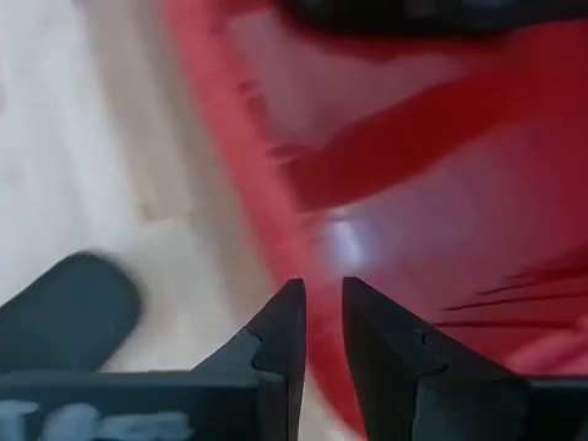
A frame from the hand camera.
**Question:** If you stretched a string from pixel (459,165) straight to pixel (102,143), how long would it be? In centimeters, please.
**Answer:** Just about 32.5cm.

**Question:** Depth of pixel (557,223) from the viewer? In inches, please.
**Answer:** Estimated at 14.0in.

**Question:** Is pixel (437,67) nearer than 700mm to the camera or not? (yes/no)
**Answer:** Yes

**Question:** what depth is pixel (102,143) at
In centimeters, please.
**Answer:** 35.3cm or so.

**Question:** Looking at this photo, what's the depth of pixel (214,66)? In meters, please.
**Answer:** Around 0.156m.

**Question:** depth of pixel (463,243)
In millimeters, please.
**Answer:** Approximately 347mm.

